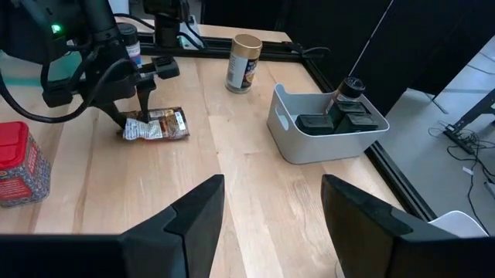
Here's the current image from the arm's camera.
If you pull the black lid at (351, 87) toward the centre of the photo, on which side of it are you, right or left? left
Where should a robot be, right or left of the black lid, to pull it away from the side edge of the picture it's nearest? left
